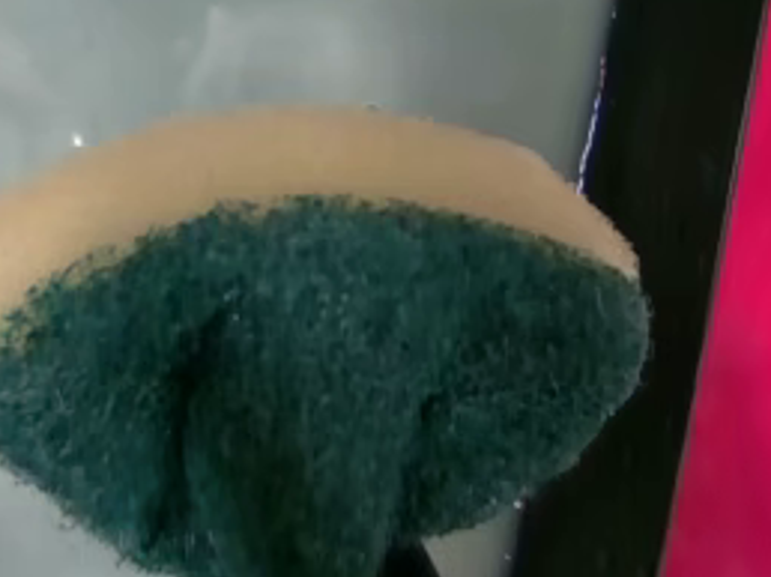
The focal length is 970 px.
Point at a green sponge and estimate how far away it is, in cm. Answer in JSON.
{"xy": [291, 384], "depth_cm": 7.3}
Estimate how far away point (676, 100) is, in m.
0.171
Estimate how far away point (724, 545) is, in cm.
20.4
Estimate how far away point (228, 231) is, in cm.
6.9
